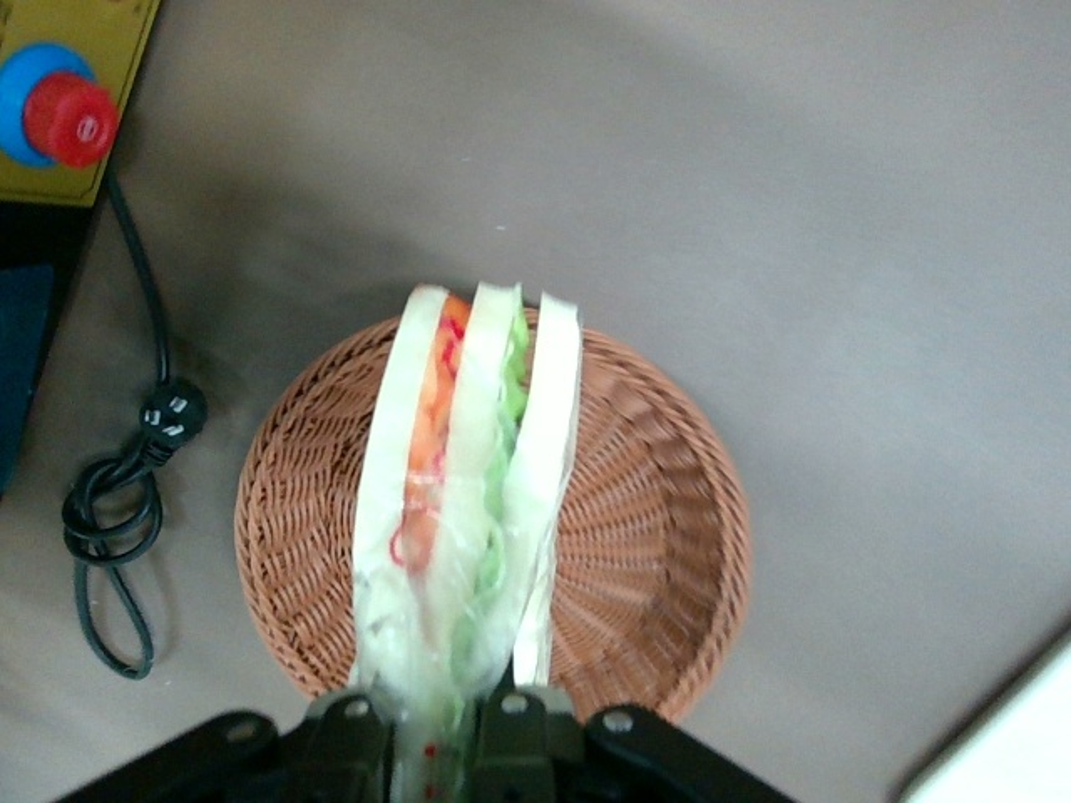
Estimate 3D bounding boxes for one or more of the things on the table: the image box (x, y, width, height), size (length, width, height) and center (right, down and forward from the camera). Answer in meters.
1. black power cord: [62, 169, 146, 510]; [0.299, 0.087, 0.034]; [-0.246, 0.024, 0.402] m

